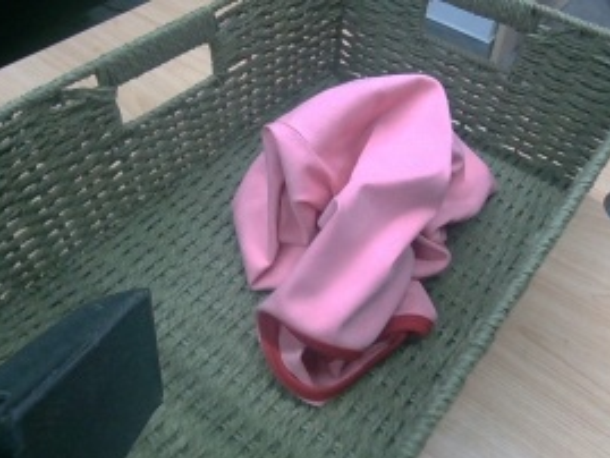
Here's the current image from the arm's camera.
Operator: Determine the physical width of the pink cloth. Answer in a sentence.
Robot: The pink cloth is roughly 18.3cm across.
